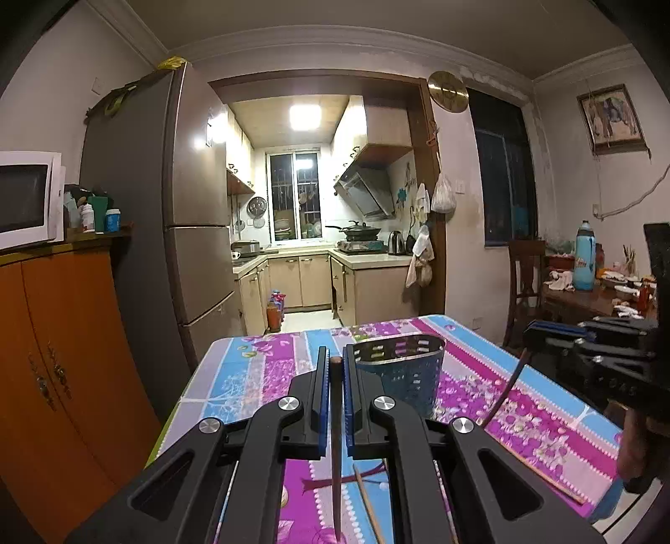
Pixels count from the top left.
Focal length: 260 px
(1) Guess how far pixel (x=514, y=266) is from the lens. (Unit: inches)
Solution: Approx. 65.2 inches
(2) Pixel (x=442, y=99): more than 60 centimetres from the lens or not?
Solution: Yep
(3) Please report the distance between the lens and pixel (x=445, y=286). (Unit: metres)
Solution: Approx. 1.608 metres
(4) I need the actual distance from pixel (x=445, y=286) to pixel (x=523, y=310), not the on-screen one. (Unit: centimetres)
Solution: Approx. 81.0 centimetres
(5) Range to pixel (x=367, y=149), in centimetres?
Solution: Approx. 178.7 centimetres
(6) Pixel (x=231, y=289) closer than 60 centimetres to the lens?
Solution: Nope
